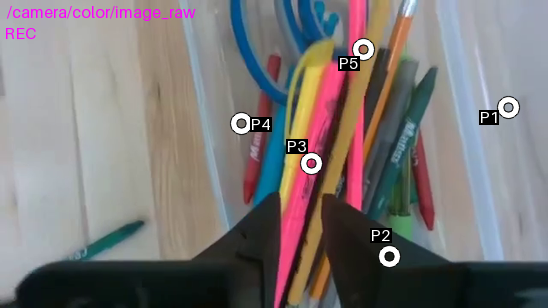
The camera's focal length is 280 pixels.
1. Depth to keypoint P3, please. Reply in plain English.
Keypoint P3 sits 13.3 cm from the camera.
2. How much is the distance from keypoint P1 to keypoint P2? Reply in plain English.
The Euclidean distance from keypoint P1 to keypoint P2 measures 16.2 cm.
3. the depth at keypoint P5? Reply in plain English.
Measured from the camera, keypoint P5 is 12.1 cm away.
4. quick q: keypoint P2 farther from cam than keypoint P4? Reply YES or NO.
NO
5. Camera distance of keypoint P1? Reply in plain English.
The photo places keypoint P1 at a depth of 16.4 cm.
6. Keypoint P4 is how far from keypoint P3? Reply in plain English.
The straight-line distance between keypoint P3 and keypoint P4 is 5.7 cm.
